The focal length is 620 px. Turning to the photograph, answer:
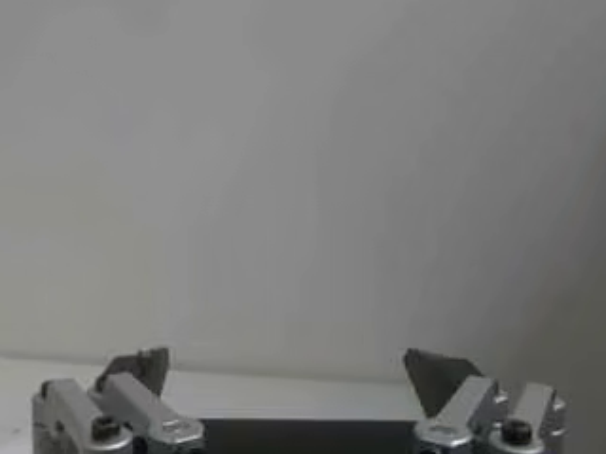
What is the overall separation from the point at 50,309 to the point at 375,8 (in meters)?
0.432

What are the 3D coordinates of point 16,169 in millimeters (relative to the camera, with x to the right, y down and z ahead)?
(-282, -57, 588)

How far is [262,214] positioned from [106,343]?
205 mm

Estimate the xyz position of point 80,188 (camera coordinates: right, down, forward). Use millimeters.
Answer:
(-219, -38, 593)

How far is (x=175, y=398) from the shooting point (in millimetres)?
563

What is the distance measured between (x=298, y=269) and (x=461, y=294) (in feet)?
0.528

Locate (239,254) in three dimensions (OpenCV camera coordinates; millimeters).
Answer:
(-64, 27, 607)

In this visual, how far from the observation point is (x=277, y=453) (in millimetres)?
151

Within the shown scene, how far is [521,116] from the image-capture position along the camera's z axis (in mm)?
594

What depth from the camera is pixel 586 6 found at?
0.578m

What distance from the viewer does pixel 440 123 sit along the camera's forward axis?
0.593m

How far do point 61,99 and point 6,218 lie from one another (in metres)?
0.131

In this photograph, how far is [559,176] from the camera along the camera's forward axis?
0.604 m

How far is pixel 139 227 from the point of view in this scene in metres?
0.600

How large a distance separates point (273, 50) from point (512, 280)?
320mm

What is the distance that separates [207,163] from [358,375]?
0.259 metres

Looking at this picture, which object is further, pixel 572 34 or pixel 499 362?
pixel 499 362

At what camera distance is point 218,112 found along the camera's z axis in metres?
0.585

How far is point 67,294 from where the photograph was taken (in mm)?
608
